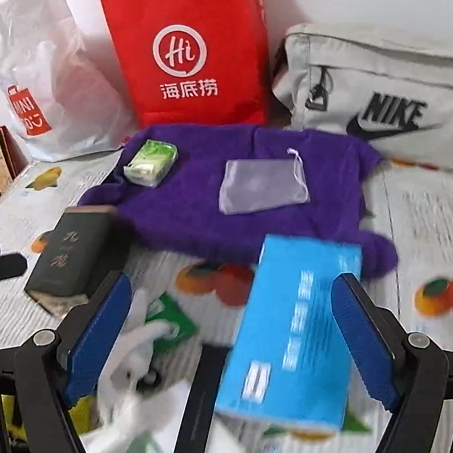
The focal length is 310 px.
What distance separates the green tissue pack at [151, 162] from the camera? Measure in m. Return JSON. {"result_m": 0.434}
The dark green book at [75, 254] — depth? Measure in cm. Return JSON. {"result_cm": 27.6}
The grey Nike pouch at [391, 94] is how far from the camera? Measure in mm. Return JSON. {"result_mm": 360}
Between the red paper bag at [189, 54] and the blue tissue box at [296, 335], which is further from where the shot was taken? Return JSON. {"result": "red paper bag"}
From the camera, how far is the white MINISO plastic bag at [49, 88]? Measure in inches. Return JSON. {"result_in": 15.8}
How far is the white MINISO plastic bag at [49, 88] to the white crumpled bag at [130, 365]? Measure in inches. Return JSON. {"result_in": 16.2}
